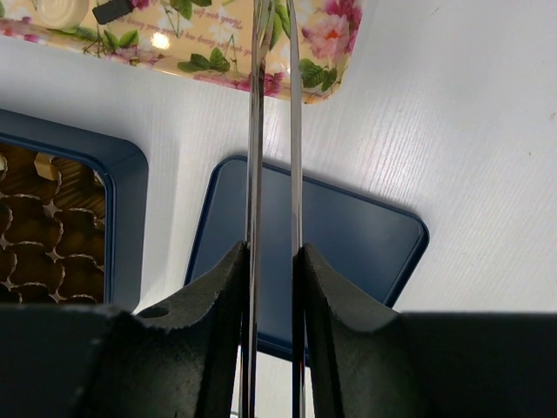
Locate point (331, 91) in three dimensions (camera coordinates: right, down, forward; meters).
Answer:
(0.035, -0.080, 0.232)

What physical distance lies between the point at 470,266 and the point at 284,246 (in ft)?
0.527

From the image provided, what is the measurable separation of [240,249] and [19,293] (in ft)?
0.931

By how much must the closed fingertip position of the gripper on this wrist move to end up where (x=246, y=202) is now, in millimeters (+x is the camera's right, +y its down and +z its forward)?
(-24, -23, 131)

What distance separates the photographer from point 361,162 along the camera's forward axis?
0.265m

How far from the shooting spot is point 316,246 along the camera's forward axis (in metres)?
0.298

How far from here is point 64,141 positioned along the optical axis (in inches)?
9.54

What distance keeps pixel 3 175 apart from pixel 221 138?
0.545 feet

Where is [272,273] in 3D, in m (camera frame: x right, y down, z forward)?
(-0.006, 0.060, 0.314)

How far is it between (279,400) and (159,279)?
7.60 inches

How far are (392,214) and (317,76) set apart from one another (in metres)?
0.124

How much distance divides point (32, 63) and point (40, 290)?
0.191m

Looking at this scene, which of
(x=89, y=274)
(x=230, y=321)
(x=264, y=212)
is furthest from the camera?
(x=89, y=274)

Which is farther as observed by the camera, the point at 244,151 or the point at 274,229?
the point at 274,229

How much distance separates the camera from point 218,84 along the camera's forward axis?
0.829 ft

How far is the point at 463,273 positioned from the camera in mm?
293

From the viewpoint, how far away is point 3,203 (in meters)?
0.260

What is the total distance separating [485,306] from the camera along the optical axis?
304mm

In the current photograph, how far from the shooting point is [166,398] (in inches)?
2.00

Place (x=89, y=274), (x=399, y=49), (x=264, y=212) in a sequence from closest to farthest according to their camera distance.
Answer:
(x=399, y=49), (x=264, y=212), (x=89, y=274)

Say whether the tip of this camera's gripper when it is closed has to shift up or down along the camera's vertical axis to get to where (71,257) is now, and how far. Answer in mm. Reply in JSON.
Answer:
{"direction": "down", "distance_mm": 22}

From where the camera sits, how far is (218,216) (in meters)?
0.295

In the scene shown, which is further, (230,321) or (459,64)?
(459,64)

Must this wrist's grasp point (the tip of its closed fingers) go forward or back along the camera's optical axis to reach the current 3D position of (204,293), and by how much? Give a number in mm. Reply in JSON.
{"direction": "back", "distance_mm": 62}

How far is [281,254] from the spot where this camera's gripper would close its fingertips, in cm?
15.7

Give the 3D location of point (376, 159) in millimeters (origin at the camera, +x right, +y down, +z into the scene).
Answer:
(74, -38, 263)
